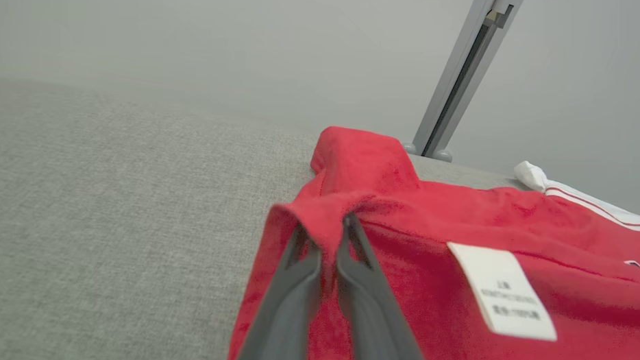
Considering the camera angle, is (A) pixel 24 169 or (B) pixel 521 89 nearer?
(A) pixel 24 169

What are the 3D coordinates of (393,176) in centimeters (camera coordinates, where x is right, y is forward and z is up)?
(5.3, 24.1, 0.3)

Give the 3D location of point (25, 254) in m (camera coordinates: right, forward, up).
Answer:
(-0.138, 0.159, -0.035)

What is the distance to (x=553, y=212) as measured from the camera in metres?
0.270

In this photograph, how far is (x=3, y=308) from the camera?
0.446 ft

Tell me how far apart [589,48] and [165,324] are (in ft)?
2.292

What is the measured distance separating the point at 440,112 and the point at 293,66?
272 mm

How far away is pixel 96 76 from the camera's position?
0.600 metres

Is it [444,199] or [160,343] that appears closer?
[160,343]

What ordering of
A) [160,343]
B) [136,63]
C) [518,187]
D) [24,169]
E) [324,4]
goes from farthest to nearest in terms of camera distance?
[136,63]
[324,4]
[518,187]
[24,169]
[160,343]

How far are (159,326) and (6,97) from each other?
27.9cm

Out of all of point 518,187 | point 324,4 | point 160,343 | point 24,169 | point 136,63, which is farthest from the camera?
point 136,63

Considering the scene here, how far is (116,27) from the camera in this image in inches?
21.65

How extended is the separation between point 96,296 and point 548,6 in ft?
2.152

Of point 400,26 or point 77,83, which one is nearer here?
point 400,26

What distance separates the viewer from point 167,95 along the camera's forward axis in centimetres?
61.1

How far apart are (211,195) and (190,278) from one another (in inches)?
2.64

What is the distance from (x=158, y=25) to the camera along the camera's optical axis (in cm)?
54.5

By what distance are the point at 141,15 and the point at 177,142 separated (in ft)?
1.270

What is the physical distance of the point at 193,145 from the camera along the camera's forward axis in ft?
0.890

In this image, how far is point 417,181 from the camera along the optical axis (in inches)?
10.37

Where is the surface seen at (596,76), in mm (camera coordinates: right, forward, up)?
(477, 552, 180)

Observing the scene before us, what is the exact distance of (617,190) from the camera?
0.673 m
